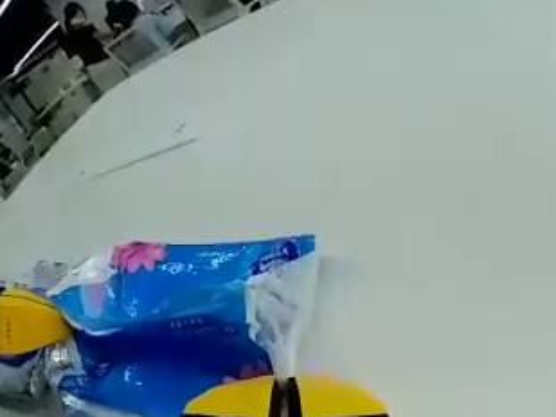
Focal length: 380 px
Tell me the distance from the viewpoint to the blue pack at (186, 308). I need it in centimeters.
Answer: Somewhere near 15.1 cm.
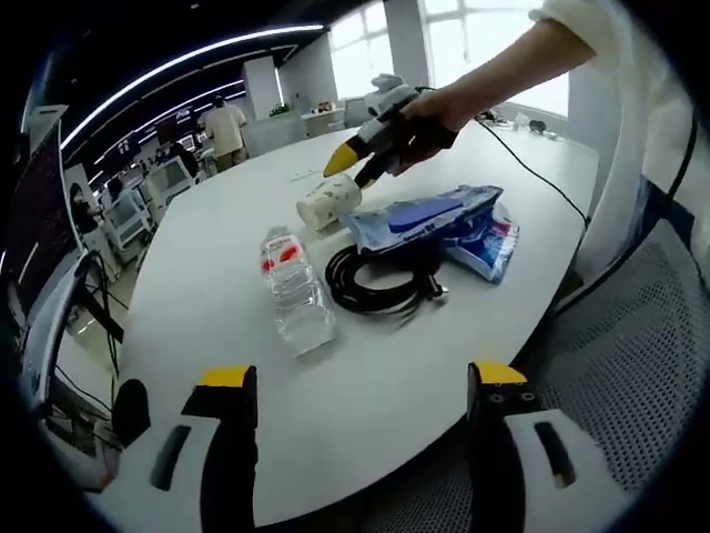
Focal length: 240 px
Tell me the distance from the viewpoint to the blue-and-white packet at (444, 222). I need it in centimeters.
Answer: Somewhere near 25.1 cm.
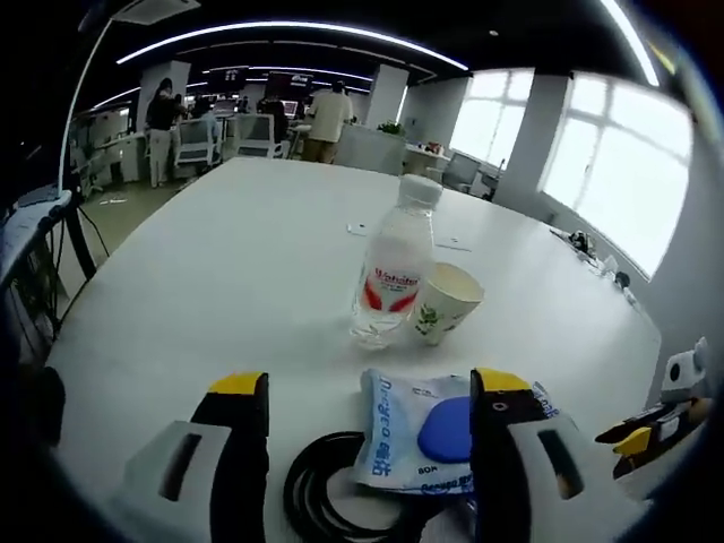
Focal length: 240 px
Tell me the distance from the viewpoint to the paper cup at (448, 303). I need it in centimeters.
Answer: Somewhere near 22.4 cm.
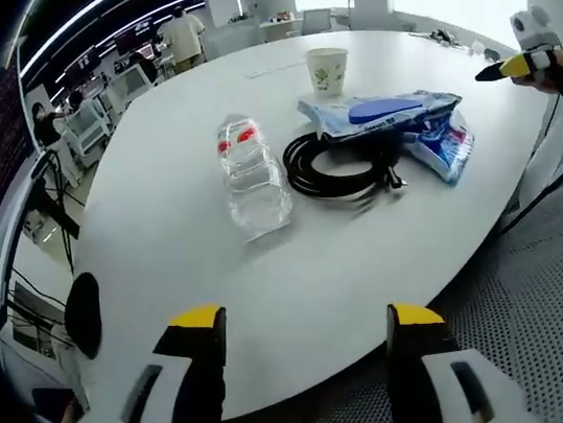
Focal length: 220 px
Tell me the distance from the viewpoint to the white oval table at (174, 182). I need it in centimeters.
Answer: Somewhere near 27.3 cm.
